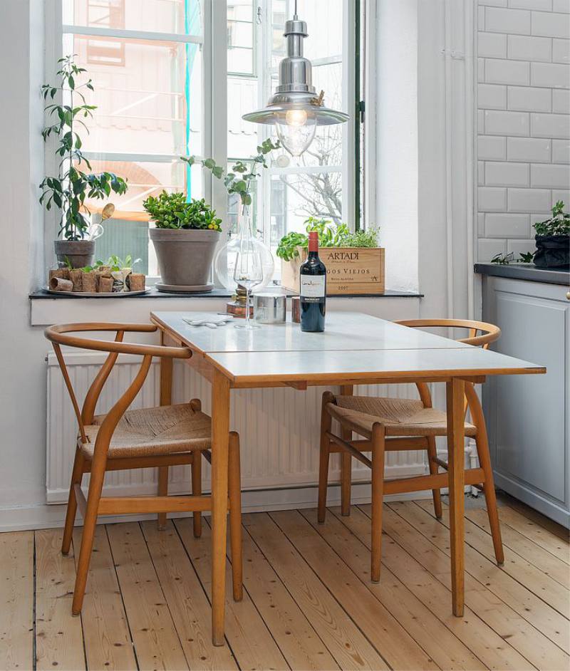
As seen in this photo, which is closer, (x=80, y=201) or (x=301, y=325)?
(x=301, y=325)

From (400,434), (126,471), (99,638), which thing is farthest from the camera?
(126,471)

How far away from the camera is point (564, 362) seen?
305 cm

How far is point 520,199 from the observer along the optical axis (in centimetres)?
366

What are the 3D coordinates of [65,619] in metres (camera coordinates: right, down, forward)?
(-0.65, 0.84, 2.39)

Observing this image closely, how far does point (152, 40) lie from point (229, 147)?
578 millimetres

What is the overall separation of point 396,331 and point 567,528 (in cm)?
108

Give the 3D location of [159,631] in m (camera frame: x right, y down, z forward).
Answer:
(-0.36, 0.85, 2.32)

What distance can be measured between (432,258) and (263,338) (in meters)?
1.27

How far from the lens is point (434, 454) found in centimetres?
319

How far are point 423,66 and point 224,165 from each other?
0.98 meters

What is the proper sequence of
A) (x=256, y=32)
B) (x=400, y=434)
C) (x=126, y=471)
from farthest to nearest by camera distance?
(x=256, y=32) → (x=126, y=471) → (x=400, y=434)

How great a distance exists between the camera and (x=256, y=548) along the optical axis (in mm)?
2967

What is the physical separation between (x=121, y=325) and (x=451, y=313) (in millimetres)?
1451

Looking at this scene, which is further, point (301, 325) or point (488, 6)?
point (488, 6)

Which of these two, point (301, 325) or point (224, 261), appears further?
point (224, 261)

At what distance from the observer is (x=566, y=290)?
9.93 ft

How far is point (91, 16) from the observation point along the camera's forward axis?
3.53m

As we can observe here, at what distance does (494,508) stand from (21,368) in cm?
184

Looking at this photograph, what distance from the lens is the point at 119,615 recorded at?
2412 millimetres

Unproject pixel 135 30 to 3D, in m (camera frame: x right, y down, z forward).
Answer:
(-0.67, -1.36, 3.59)

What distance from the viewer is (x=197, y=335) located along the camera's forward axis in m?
2.57

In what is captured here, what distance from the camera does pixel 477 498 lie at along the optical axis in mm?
3527
